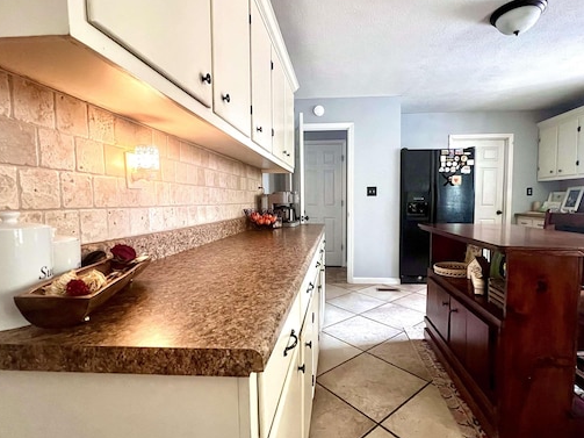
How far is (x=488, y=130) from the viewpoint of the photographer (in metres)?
4.10

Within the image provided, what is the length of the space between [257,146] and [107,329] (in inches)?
46.8

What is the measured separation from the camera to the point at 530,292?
1118mm

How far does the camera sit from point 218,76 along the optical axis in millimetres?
1049

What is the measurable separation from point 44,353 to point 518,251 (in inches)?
56.2

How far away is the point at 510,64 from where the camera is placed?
8.51 ft

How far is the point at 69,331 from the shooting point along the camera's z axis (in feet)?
1.70

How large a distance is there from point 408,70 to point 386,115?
31.1 inches

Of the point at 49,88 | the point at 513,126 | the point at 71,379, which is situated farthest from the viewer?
the point at 513,126

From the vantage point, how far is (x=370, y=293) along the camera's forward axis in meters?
3.33

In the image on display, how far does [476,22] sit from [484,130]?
2655mm

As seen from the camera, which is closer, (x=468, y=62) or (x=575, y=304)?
(x=575, y=304)

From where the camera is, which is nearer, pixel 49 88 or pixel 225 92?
pixel 49 88

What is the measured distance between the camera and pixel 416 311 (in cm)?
274

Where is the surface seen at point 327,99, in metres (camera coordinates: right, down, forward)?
(0.48, -1.52, 3.65)

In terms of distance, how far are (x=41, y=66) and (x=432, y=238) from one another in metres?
2.32

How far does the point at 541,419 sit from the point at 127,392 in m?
1.63

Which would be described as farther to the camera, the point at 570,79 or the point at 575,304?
the point at 570,79

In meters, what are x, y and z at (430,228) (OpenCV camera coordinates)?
(0.97, 0.06, 1.92)

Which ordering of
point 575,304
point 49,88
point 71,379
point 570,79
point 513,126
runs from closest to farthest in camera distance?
point 71,379 < point 49,88 < point 575,304 < point 570,79 < point 513,126

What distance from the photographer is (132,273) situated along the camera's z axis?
29.4 inches

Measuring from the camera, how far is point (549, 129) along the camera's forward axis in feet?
12.3

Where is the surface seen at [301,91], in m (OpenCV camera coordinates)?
(0.14, -1.52, 3.45)
